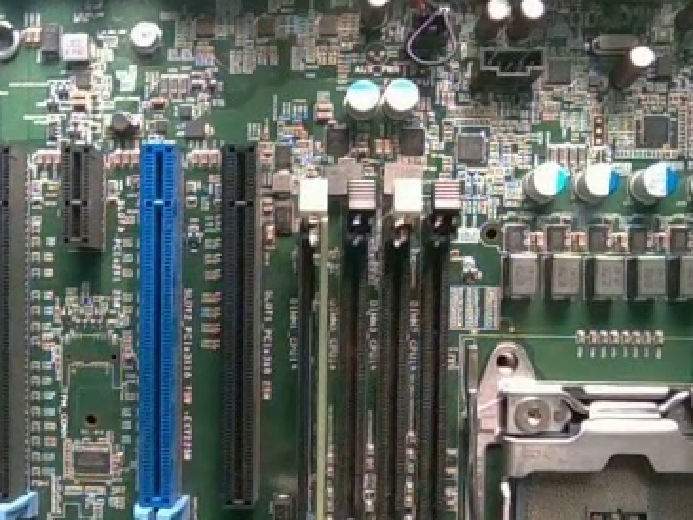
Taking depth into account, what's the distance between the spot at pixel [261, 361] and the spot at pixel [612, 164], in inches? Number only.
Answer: 4.1
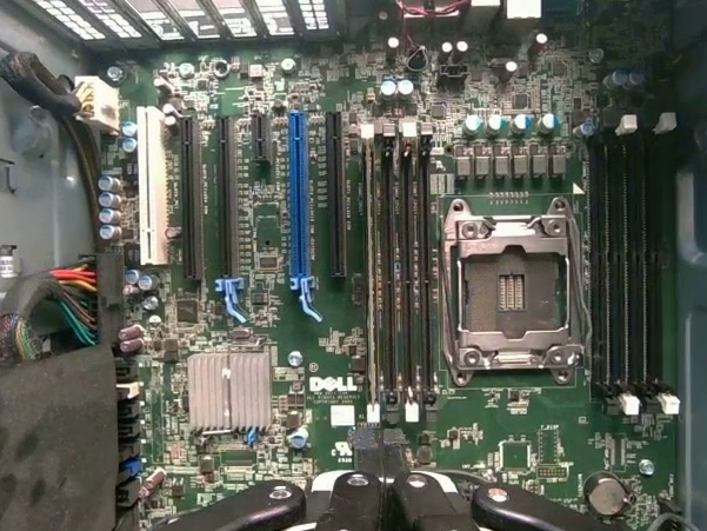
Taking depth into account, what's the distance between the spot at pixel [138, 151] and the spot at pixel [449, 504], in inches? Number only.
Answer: 9.3
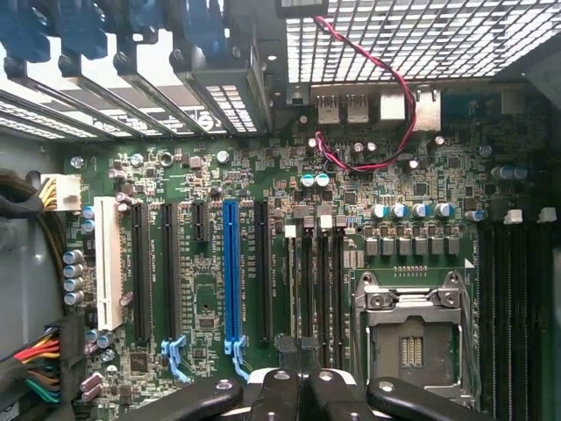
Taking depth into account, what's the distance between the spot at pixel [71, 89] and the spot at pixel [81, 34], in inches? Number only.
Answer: 1.4
